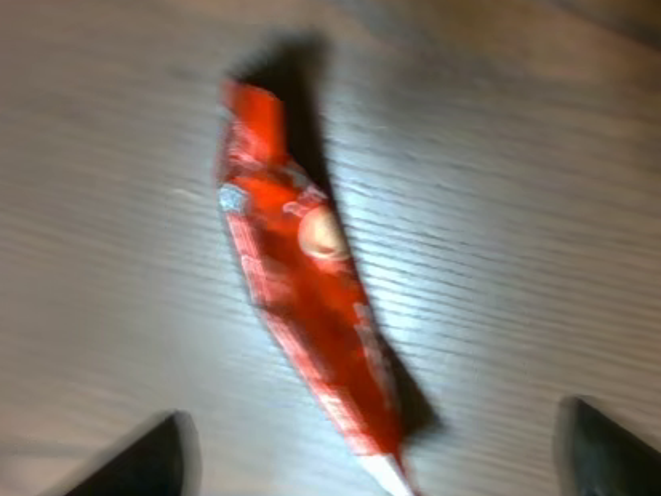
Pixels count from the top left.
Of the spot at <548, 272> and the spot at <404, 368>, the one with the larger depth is the spot at <404, 368>.
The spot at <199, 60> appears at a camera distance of 14.2 cm.
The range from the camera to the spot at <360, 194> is 14.9 cm.
